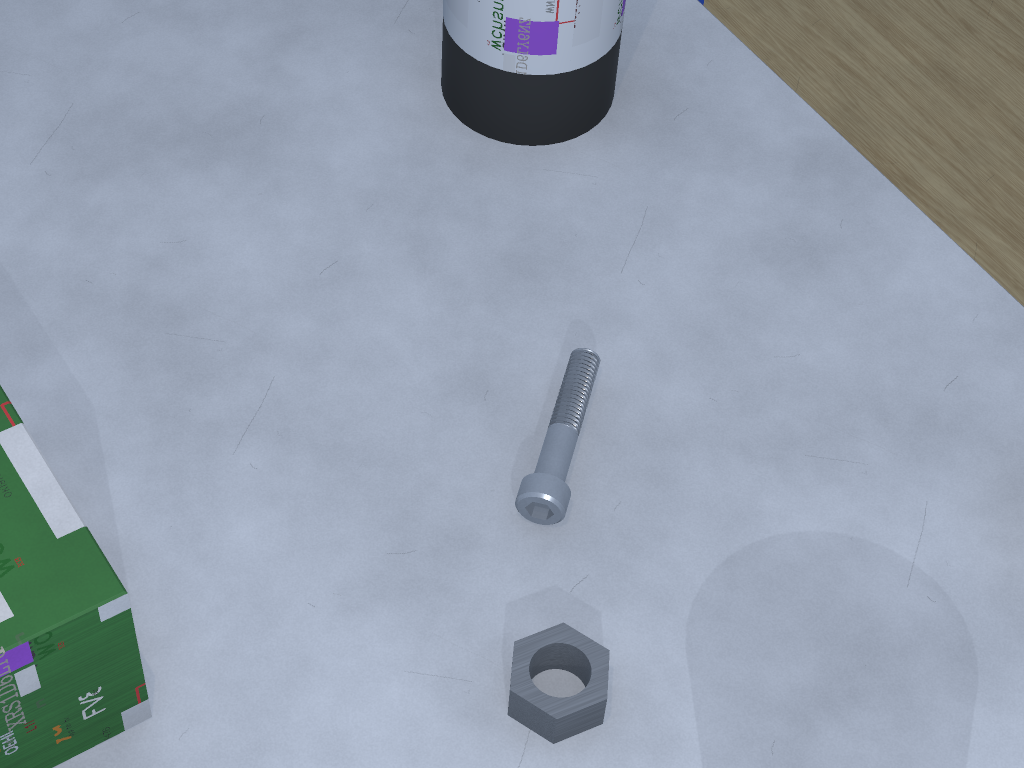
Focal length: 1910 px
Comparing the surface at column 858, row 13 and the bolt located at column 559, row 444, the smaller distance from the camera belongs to the bolt located at column 559, row 444.
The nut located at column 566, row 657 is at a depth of 64.5cm.
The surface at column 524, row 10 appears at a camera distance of 75.5cm.
